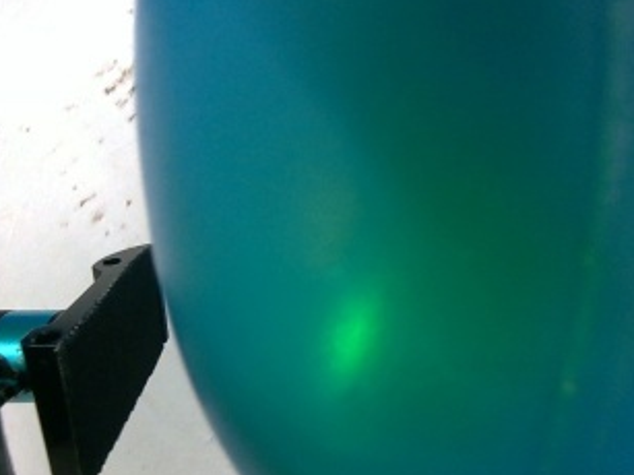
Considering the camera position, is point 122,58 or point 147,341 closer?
point 147,341

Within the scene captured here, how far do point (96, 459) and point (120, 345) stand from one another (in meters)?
0.018

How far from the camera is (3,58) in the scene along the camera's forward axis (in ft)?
0.747

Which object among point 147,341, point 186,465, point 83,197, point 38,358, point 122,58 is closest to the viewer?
point 38,358

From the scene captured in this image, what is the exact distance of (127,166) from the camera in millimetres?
207

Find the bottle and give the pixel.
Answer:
(434, 230)

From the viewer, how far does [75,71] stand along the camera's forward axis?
22.5cm

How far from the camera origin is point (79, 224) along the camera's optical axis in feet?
0.647

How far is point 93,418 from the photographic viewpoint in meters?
0.067

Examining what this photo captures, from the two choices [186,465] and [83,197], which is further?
[83,197]

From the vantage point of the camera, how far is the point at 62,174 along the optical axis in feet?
0.674

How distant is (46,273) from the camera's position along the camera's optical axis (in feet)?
0.622

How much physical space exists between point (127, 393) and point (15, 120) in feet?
0.655

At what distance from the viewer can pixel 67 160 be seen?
208 millimetres

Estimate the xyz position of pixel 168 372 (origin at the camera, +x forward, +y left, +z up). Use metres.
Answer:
(0.177, 0.060, -0.055)

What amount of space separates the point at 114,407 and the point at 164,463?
111 mm

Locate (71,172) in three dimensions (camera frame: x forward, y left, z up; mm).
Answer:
(206, 117, 31)

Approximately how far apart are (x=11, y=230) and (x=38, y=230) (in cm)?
1.3
